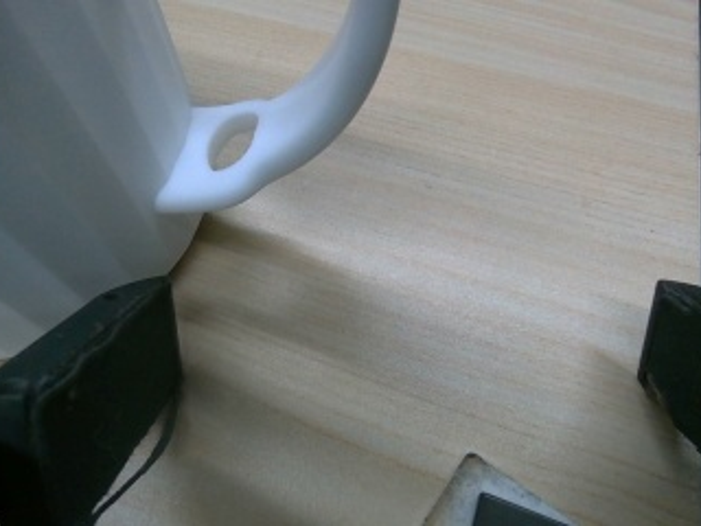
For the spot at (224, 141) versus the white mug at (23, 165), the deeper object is the spot at (224, 141).
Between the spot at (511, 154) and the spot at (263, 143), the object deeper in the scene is the spot at (511, 154).
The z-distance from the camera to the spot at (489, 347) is 3.9 inches.
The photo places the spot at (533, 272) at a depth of 4.2 inches.
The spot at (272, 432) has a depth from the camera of 3.6 inches.
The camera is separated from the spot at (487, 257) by 4.3 inches.
